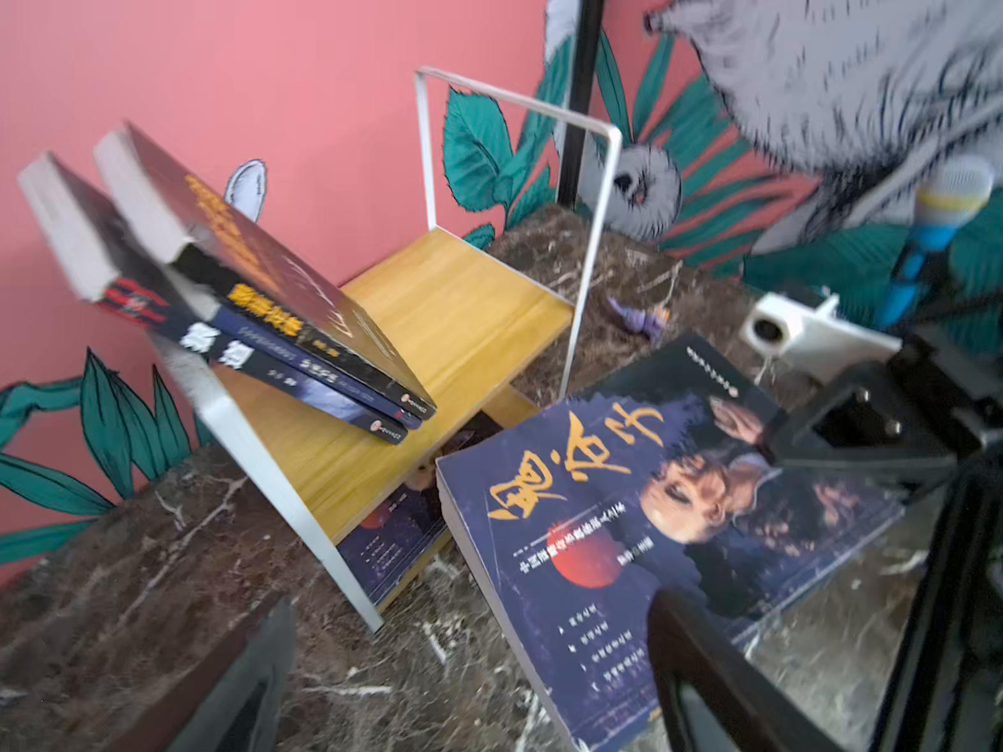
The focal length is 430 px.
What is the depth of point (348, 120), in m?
0.535
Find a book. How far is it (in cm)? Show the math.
Position in the image: (625, 496)
Endpoints: (503, 627), (771, 402)
Size in the image = √((771 − 503)² + (627 − 402)²) = 350 px
Physical size ≈ 20.6 cm
Distance from the camera = focal length × physical size ÷ size in the image = 430 × 20.6 ÷ 350 = 25.3 cm
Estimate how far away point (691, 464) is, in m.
0.250
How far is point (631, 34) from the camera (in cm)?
70.2
